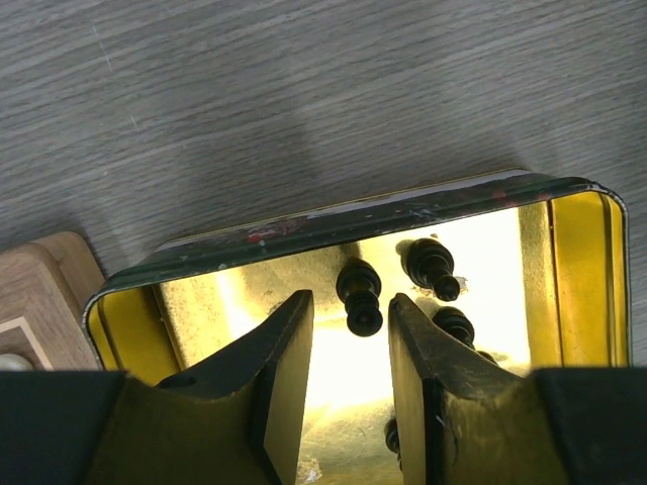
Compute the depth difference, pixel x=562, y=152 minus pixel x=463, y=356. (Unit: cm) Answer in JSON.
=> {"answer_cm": 8.8}
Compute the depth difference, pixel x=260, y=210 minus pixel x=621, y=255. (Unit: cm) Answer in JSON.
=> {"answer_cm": 5.2}
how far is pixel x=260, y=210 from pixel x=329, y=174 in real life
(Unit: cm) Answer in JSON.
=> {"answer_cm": 3.2}
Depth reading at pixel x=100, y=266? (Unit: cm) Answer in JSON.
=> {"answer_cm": 18.9}
